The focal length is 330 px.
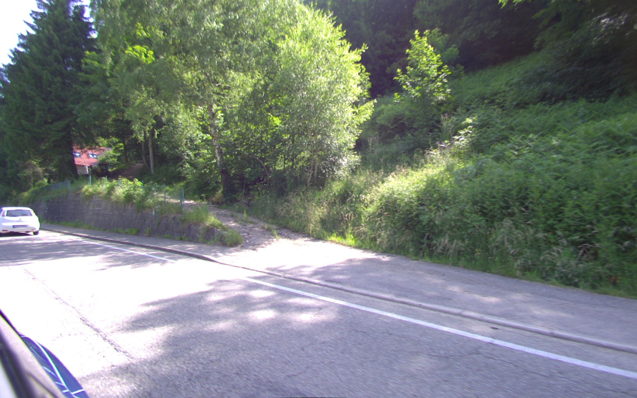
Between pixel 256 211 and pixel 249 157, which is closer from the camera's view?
pixel 256 211

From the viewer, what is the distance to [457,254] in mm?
7481

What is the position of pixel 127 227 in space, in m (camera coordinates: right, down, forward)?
(-9.30, 1.42, 16.53)

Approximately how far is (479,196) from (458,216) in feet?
2.31

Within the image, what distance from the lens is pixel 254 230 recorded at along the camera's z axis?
12.3 meters

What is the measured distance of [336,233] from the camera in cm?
1180

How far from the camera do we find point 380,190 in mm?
11024

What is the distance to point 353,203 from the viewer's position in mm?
12547

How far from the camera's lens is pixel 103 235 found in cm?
1551

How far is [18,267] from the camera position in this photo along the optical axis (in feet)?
26.7

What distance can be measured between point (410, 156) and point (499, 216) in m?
9.02

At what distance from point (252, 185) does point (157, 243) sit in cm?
753

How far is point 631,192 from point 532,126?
728cm

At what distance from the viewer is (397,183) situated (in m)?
10.7

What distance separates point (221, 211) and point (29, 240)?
26.9 feet

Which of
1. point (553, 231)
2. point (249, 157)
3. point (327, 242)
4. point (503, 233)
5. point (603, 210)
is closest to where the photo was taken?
point (603, 210)

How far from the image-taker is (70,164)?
34.8 metres

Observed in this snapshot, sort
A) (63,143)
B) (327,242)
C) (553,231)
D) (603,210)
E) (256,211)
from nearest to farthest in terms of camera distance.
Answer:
(603,210), (553,231), (327,242), (256,211), (63,143)

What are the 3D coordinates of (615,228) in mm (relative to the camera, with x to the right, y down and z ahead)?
(5234, 507, 5732)

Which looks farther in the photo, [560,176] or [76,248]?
[76,248]

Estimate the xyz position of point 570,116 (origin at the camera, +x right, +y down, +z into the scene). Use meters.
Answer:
(9.56, -2.94, 12.31)

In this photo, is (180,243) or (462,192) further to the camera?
(180,243)

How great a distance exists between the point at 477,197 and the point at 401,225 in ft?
6.96
